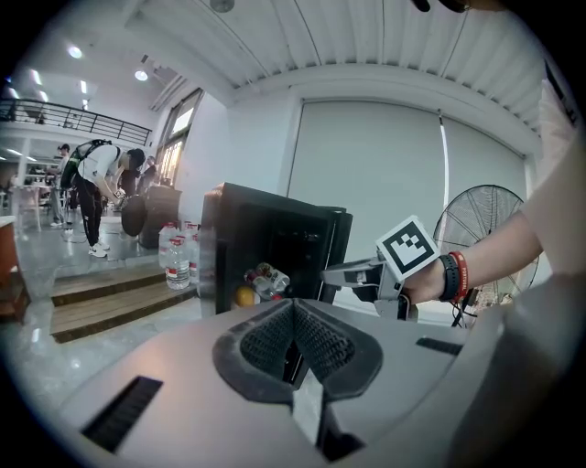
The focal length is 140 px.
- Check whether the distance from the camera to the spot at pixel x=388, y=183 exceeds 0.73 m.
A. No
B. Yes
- B.
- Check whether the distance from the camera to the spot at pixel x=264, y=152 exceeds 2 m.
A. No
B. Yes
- A.
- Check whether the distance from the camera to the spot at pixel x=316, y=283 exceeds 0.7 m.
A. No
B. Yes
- A.
